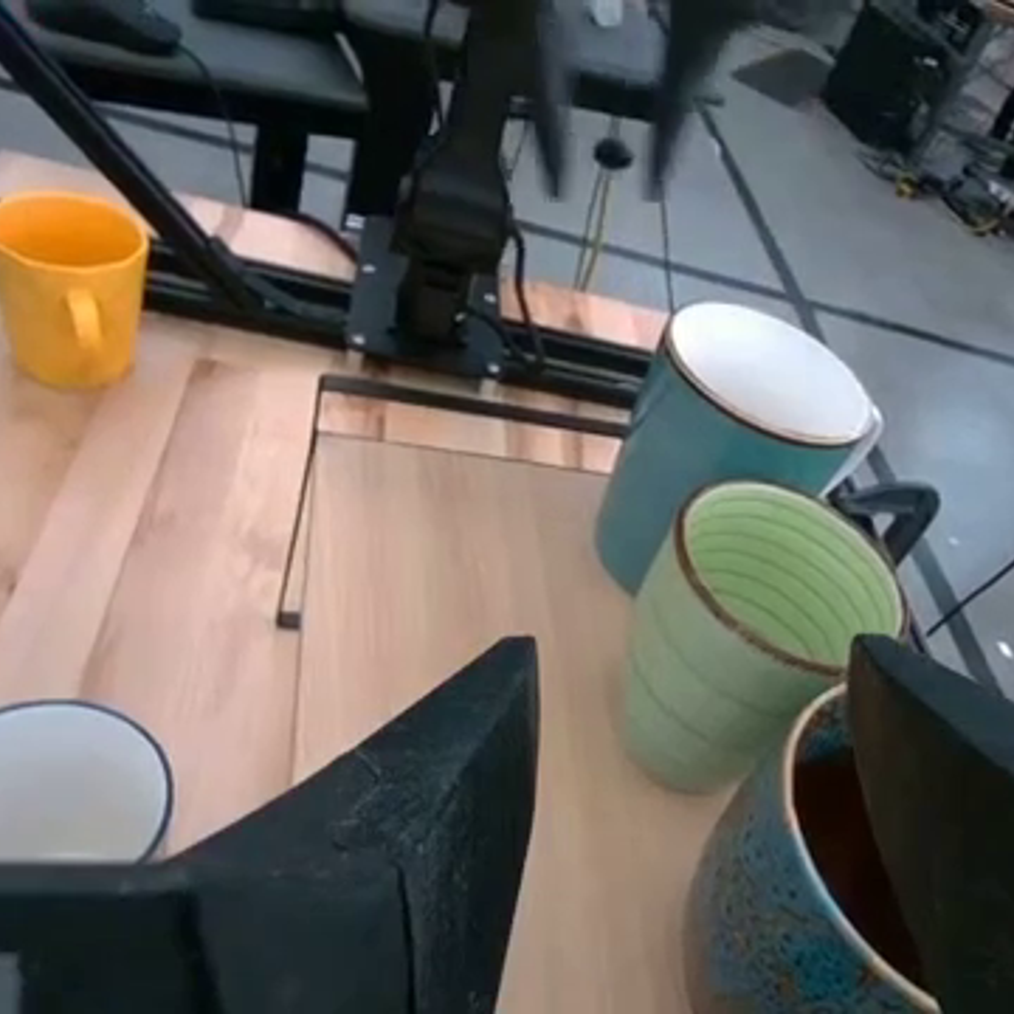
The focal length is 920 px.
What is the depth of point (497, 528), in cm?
42.9
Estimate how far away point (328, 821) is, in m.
0.063
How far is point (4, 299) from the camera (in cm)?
55.3
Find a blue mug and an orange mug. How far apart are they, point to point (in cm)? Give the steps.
Blue mug: pixel (753, 409), depth ≈ 35.3 cm
Orange mug: pixel (66, 240), depth ≈ 58.2 cm
Offset across the image ≈ 42.7 cm
Depth offset = 58.2 − 35.3 = 22.9 cm
Total distance = √(offset across the image² + depth offset²) = √(42.7² + 22.9²) = 48.5 cm
